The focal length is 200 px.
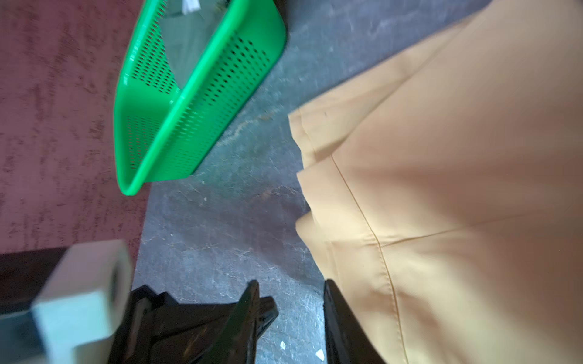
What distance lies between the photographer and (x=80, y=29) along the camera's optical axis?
415mm

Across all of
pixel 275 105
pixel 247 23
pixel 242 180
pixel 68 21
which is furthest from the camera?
pixel 68 21

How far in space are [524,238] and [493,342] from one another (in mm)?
53

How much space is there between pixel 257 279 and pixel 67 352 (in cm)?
19.6

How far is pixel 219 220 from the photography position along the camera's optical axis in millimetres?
327

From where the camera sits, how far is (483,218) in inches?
4.84

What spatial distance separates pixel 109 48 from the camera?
0.454m

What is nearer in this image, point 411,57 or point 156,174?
point 411,57

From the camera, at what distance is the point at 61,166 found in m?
0.431

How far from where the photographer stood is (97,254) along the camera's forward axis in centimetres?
9.5

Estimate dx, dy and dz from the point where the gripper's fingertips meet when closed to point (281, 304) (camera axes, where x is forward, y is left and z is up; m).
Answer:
(0.142, 0.008, -0.086)

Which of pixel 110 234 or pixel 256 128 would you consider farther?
pixel 110 234

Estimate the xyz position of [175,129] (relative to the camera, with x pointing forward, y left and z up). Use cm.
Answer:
(26.5, 14.7, 5.9)

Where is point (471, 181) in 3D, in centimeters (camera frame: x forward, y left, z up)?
(13.0, -11.7, -0.2)

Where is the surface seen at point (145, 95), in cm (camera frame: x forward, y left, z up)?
(43.8, 30.5, 16.6)

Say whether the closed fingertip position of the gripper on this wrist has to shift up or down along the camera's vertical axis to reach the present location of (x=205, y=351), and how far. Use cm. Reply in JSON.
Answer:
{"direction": "down", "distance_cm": 4.8}

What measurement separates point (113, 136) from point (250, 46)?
454 millimetres

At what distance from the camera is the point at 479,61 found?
0.139m

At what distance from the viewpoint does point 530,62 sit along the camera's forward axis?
0.418ft

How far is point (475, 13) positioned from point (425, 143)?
0.331 ft

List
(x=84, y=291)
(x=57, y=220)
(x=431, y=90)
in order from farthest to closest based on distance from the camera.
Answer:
(x=57, y=220)
(x=431, y=90)
(x=84, y=291)

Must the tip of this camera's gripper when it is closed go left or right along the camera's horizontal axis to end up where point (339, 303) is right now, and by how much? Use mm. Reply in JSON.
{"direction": "right", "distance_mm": 19}

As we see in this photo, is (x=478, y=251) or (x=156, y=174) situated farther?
(x=156, y=174)

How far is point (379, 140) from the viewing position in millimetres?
163

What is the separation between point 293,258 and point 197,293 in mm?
218

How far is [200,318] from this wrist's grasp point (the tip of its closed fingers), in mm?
84
